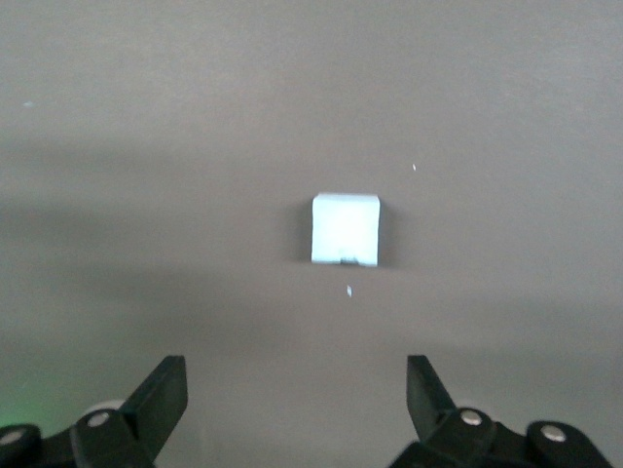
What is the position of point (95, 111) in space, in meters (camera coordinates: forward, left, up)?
(0.398, 0.233, 0.132)

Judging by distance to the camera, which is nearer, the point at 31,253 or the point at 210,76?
the point at 210,76

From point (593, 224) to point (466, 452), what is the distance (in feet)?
1.251

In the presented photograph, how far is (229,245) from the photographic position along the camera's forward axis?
0.412 m

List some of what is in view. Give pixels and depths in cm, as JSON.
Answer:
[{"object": "block", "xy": [345, 228], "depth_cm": 34.0}]

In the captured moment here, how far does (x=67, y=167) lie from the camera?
0.412 metres

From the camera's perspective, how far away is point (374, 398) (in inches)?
16.91

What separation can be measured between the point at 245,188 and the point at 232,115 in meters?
0.076

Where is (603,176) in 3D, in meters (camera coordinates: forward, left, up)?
(0.368, -0.285, 0.058)

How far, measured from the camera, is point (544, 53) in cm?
35.3

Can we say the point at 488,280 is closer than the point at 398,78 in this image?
No

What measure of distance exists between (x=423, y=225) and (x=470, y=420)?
0.304 meters

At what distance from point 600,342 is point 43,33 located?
0.670 m

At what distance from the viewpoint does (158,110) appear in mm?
393

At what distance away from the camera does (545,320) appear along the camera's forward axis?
39.8 cm

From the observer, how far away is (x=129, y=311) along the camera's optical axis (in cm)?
43.6

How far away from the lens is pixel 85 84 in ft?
1.294

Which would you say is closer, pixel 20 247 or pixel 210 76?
pixel 210 76
